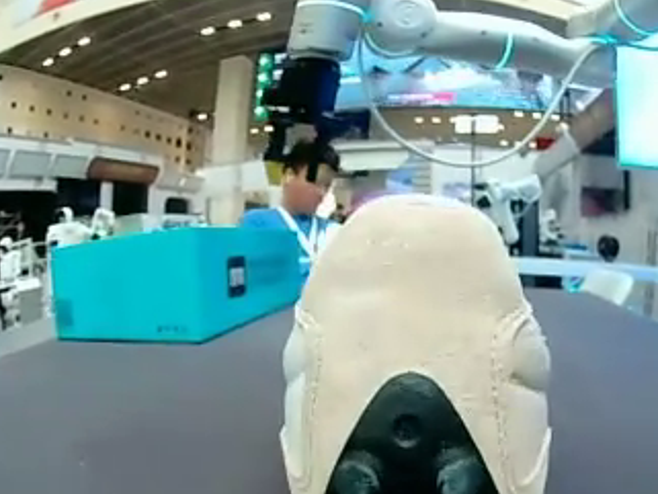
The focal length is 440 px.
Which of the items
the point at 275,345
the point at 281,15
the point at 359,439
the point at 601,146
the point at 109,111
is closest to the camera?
the point at 359,439

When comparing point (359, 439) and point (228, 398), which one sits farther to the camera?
point (228, 398)

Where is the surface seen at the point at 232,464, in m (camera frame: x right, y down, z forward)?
(-0.057, 0.111, 0.208)

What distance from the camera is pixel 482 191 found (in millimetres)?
2947

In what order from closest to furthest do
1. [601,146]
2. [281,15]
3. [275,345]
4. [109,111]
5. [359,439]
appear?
[359,439]
[275,345]
[601,146]
[281,15]
[109,111]

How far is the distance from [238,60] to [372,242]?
852.4 cm

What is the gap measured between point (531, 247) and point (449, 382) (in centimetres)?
358.2

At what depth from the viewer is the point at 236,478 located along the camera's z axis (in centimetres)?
19.3

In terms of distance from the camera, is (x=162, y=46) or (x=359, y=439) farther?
(x=162, y=46)

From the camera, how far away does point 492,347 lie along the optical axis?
3.30 inches

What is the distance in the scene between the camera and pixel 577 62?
2.108ft

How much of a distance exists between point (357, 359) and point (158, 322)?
19.63 inches

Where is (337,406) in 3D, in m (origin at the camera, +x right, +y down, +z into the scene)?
(0.001, 0.032, 0.084)

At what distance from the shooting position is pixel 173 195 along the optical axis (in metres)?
7.903

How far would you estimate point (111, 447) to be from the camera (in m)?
0.229

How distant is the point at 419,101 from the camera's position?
679.1 cm

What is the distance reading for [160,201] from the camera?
25.434ft

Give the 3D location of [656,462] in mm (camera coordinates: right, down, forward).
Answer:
(173, 109, 161)

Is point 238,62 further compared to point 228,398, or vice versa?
point 238,62

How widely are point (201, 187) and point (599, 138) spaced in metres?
6.621

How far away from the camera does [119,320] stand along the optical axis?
0.544 meters

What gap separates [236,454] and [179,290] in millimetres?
329

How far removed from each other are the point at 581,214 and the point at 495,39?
608.6 cm
